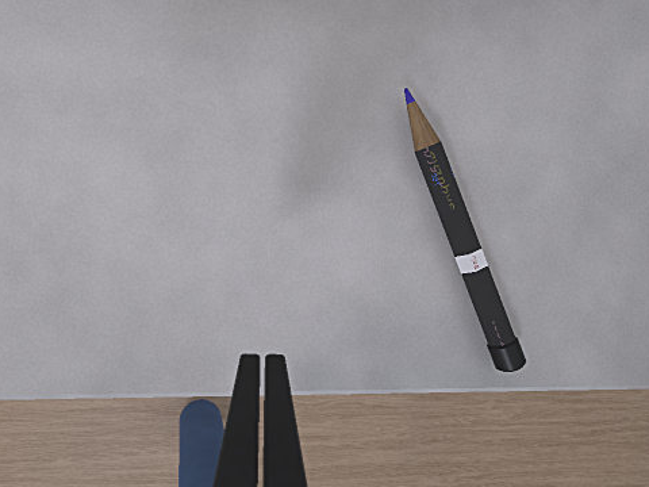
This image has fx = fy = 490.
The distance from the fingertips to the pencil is 85 mm.
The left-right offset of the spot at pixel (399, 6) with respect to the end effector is 43 mm right.
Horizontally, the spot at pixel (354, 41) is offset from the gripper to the right.
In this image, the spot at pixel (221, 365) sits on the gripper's left.
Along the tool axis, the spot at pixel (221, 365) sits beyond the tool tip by 35 mm.
